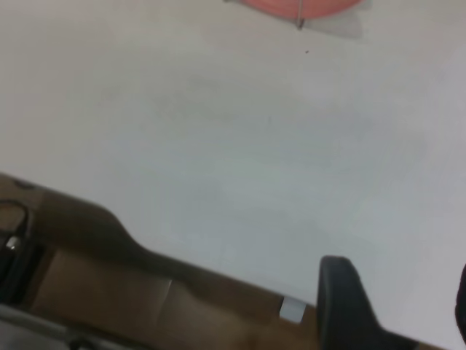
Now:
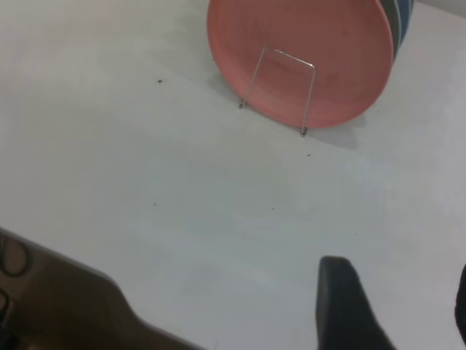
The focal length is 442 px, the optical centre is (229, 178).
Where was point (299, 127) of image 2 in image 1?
[295, 19]
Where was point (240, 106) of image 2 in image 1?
[226, 0]
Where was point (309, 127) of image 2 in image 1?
[306, 18]
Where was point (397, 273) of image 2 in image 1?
[404, 174]
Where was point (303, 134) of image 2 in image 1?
[299, 27]
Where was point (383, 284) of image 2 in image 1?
[389, 187]
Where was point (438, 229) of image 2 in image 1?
[449, 121]
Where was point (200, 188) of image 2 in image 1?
[190, 103]
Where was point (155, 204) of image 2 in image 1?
[143, 126]
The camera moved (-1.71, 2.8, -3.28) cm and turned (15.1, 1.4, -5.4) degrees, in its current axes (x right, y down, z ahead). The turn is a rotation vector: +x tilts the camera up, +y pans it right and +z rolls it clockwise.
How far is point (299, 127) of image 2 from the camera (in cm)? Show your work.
Same point in image 1: (295, 19)
Lens distortion: small
With the camera's turn undone = (295, 19) rotated by (-15.1, -1.4, 5.4) degrees = (289, 148)
Disparity in y = 148 - 127 = 21 px
Pixels from centre = 148 - 178 = -30 px
Depth = (focal length × move down - pixels from centre × move ahead) / disparity = (442 × 2.8 - (-30) × (-3.28)) / 21 = (1237.6 - 98.4) / 21 = 1139.2 / 21 = 54.2 cm
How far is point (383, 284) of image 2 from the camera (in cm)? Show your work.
Same point in image 1: (389, 187)
Lens distortion: small
With the camera's turn undone = (389, 187) rotated by (-15.1, -1.4, 5.4) degrees = (377, 322)
Disparity in y = 322 - 284 = 38 px
Pixels from centre = 322 - 178 = 144 px
Depth = (focal length × move down - pixels from centre × move ahead) / disparity = (442 × 2.8 - 144 × (-3.28)) / 38 = (1237.6 - (-472.32)) / 38 = 1709.92 / 38 = 45.0 cm
